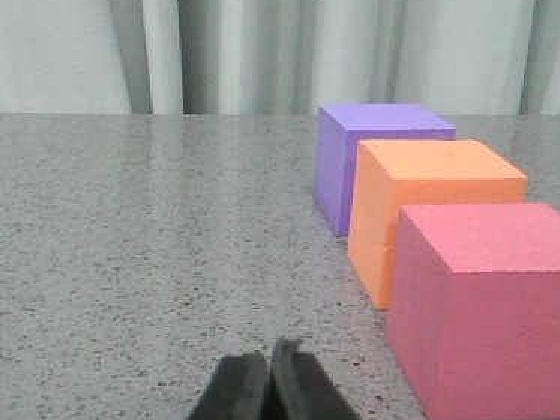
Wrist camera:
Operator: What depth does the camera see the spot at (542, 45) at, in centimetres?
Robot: Estimated at 67.9 centimetres.
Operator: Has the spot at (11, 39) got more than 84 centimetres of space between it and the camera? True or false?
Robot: false
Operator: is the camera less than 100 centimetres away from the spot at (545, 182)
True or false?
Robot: true
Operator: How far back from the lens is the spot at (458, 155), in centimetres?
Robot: Close to 33.7 centimetres.
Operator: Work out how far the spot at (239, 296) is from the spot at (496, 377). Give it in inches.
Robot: Somewhere around 4.9 inches.
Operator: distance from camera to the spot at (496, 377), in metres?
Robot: I'd say 0.245 metres.
